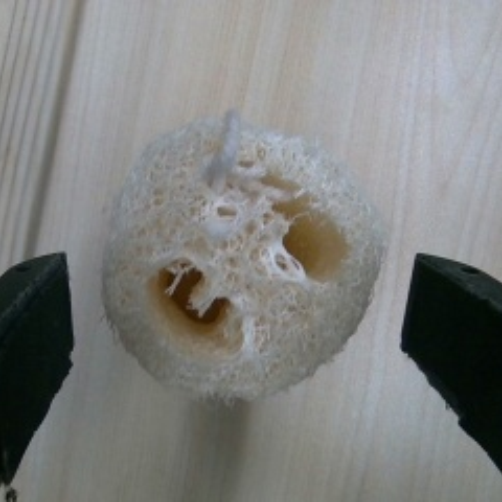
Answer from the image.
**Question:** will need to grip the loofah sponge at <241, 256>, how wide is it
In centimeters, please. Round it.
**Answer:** approx. 6 centimeters

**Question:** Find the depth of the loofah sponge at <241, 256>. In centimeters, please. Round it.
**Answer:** approx. 10 centimeters

